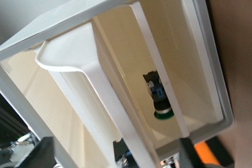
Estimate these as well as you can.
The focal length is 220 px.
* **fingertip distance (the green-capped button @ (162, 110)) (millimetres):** 204
